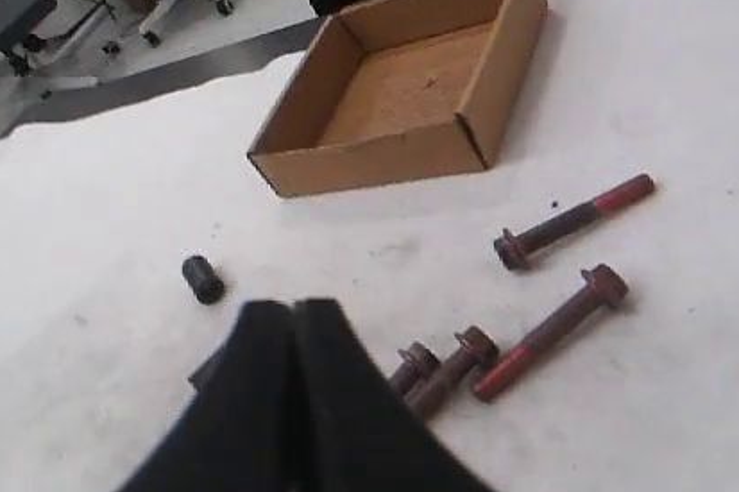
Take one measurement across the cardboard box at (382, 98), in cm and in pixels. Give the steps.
True size: about 17.2 cm
Edges: (256, 138), (531, 52)
Size in the image = sqrt((531 - 256)^2 + (138 - 52)^2) = 288 px
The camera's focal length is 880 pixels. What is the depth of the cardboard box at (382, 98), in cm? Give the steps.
Depth = focal length * true size / size in the image = 880 * 17.2 / 288 = 52.6 cm
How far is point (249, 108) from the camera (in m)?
0.636
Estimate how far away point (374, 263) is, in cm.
43.7
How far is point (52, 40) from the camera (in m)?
3.360
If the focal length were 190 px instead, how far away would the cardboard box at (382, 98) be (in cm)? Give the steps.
Depth = focal length * true size / size in the image = 190 * 17.2 / 288 = 11.3 cm
